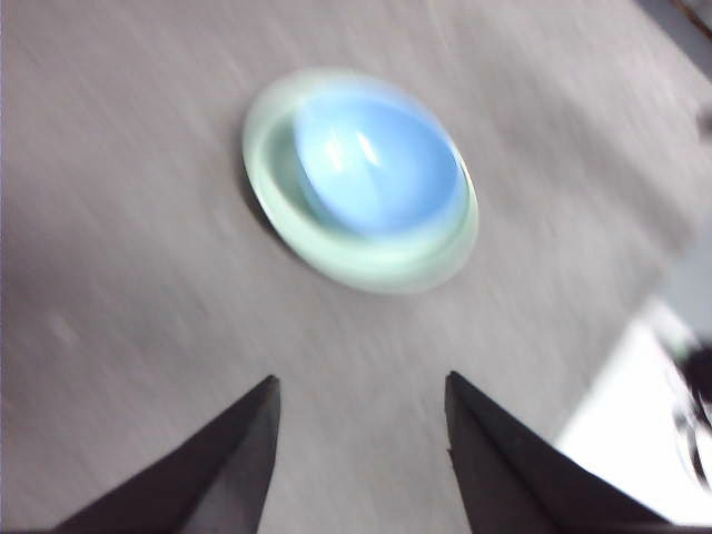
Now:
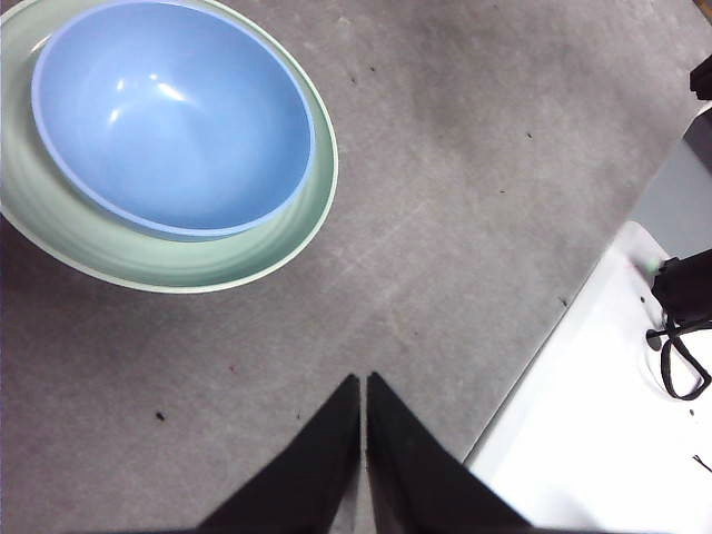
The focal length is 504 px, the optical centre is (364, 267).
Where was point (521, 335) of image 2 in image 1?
[545, 419]
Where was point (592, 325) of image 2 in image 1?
[617, 407]
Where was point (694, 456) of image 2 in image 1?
out of view
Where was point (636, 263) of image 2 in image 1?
[661, 343]
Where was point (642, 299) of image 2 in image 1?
[668, 374]
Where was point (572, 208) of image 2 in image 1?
[593, 291]
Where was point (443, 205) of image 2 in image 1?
[466, 294]
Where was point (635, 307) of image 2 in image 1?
[662, 388]
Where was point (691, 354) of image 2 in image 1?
out of view
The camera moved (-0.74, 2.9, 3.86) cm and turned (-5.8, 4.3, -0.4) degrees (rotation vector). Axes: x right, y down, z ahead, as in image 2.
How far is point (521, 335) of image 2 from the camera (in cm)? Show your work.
Same point in image 1: (545, 419)
Lens distortion: small
Corrected for the turn = (545, 419) rotated by (5.8, -4.3, 0.4) degrees = (499, 363)
Disparity in y = 363 − 335 = 28 px
Pixels from centre = 363 − 267 = 96 px
Depth = (focal length × move down − pixels from centre × move ahead) / disparity = (504 × 2.9 − 96 × 3.86) / 28 = (1461.6 − 370.56) / 28 = 1091.04 / 28 = 39.0 cm
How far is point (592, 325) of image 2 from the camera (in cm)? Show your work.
Same point in image 1: (617, 407)
Lens distortion: small
Corrected for the turn = (617, 407) rotated by (5.8, -4.3, 0.4) degrees = (566, 351)
Disparity in x = 566 − 592 = -26 px
Pixels from centre = 566 − 364 = 202 px
Depth = (focal length × move right − pixels from centre × move ahead) / disparity = (504 × (-0.74) − 202 × 3.86) / (-26) = (-372.96 − 779.72) / (-26) = -1152.68 / (-26) = 44.3 cm
